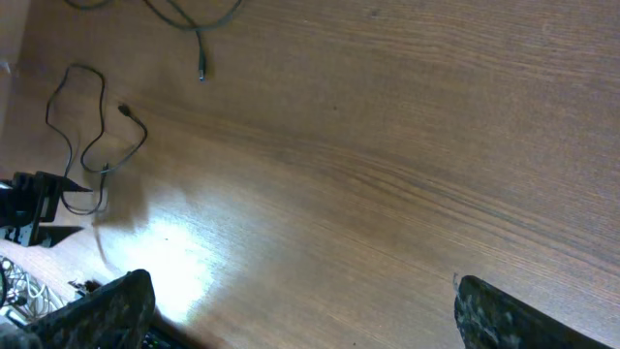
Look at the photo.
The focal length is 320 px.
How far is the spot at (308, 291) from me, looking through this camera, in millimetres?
414

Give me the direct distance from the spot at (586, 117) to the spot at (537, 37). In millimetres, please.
97

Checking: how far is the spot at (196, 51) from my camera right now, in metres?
0.49

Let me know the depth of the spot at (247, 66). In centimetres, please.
46

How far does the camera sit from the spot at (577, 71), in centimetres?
32

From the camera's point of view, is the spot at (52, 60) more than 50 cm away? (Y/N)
Y

